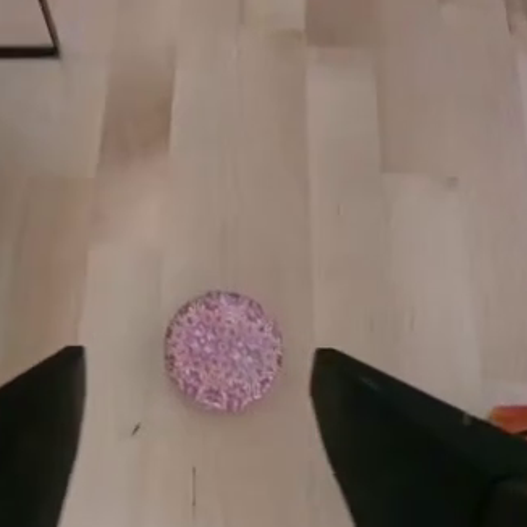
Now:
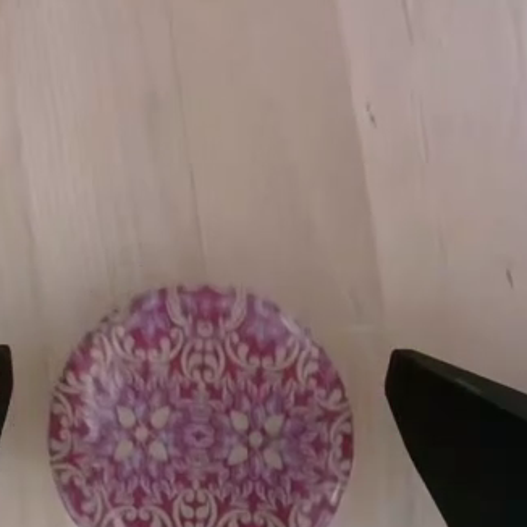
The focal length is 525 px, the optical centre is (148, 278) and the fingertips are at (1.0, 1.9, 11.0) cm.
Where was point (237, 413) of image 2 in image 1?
[239, 341]
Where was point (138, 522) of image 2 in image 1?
[195, 373]
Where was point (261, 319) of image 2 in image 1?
[253, 308]
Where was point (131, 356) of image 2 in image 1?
[203, 311]
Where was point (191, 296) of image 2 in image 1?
[229, 295]
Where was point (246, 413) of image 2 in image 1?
[242, 341]
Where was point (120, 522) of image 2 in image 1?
[188, 371]
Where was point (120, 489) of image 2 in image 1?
[190, 359]
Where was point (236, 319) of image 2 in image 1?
[244, 306]
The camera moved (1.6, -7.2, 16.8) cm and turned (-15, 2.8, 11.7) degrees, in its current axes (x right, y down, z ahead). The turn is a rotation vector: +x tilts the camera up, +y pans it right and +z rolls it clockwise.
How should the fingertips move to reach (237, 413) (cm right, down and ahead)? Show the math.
Same point in image 1: (239, 341)
Lens distortion: small
With the camera's turn undone = (239, 341) rotated by (15, -2.8, -11.7) degrees = (210, 186)
Parallax in y = 186 − 413 = -227 px
Pixels from centre = 186 − 278 = -92 px
Depth = (focal length × move down − pixels from centre × move ahead) / parallax = (525 × (-7.2) − (-92) × 16.8) / (-227) = (-3780 − (-1545.6)) / (-227) = -2234.4 / (-227) = 9.8 cm
Right of the camera = (x − centre x) × depth / focal length = (237 − 148) × 9.8 / 525 = 1.7 cm
Down from the camera = (y − centre y) × depth / focal length = (413 − 278) × 9.8 / 525 = 2.5 cm
Offset = (right, down, depth) − fingertips = (1.7, 2.5, 9.8) − (1.0, 1.9, 11.0) = (0.7, 0.6, -1.2) cm
Between the fingers? yes
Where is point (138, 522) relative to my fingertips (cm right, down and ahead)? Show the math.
Same point in image 1: (195, 373)
Lens distortion: small
With the camera's turn undone = (195, 373) rotated by (15, -2.8, -11.7) degrees = (173, 227)
Parallax in y = 227 − 522 = -295 px
Pixels from centre = 227 − 278 = -51 px
Depth = (focal length × move down − pixels from centre × move ahead) / parallax = (525 × (-7.2) − (-51) × 16.8) / (-295) = (-3780 − (-856.8)) / (-295) = -2923.2 / (-295) = 9.9 cm
Right of the camera = (x − centre x) × depth / focal length = (138 − 148) × 9.9 / 525 = -0.2 cm
Down from the camera = (y − centre y) × depth / focal length = (522 − 278) × 9.9 / 525 = 4.6 cm
Offset = (right, down, depth) − fingertips = (-0.2, 4.6, 9.9) − (1.0, 1.9, 11.0) = (-1.2, 2.7, -1.1) cm
Between the fingers? no
